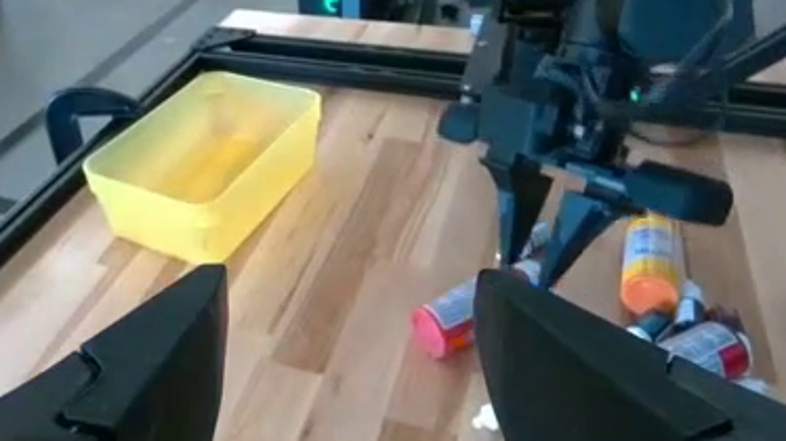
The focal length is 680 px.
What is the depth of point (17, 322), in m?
0.489
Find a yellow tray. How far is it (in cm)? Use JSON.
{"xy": [192, 177], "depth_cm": 63.0}
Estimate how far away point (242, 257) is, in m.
0.536
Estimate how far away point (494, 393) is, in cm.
9.8
